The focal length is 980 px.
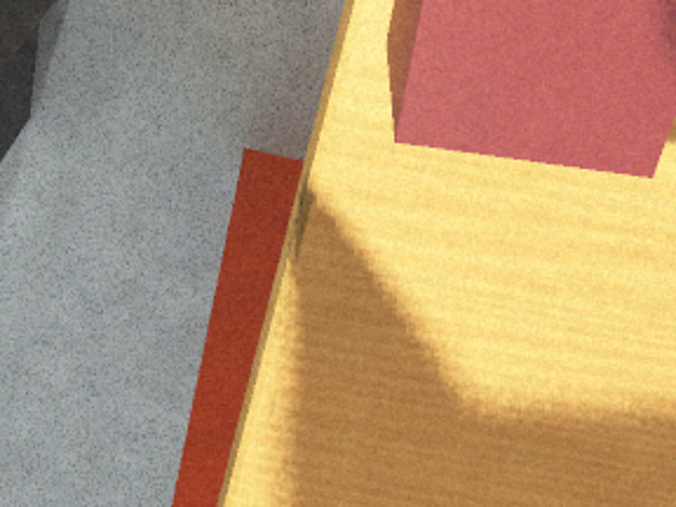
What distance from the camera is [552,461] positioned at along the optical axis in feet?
0.904

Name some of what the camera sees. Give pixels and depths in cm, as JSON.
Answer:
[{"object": "cube", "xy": [550, 1], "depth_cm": 15.4}]

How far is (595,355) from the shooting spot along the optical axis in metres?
0.255

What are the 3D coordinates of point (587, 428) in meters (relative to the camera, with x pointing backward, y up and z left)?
(-0.269, -0.047, -0.068)

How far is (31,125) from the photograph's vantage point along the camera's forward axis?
3.719 feet

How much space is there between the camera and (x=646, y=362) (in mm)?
256

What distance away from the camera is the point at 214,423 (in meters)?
0.775

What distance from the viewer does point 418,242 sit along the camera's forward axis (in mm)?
236

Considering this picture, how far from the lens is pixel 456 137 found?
168 millimetres

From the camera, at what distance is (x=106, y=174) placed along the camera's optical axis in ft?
3.836
